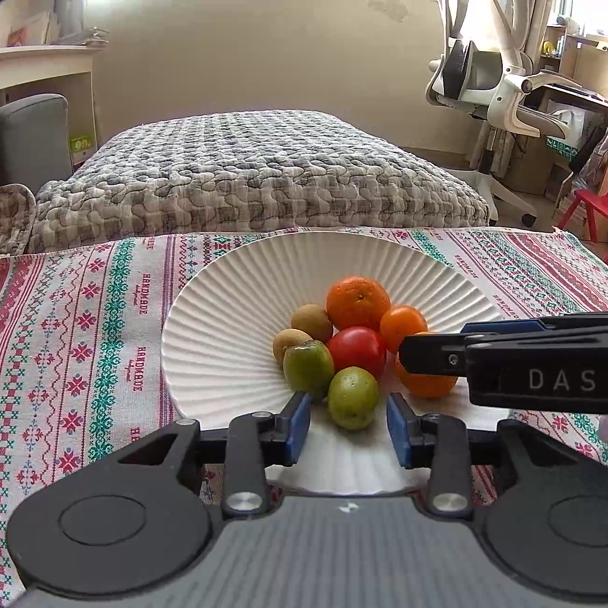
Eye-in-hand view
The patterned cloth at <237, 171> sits 33.9 centimeters from the camera.
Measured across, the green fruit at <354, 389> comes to 2.5 centimeters.
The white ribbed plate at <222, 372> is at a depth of 18.2 centimeters.
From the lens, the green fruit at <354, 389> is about 16.9 centimeters away.
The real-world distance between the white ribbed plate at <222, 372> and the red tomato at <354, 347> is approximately 7.5 centimeters.
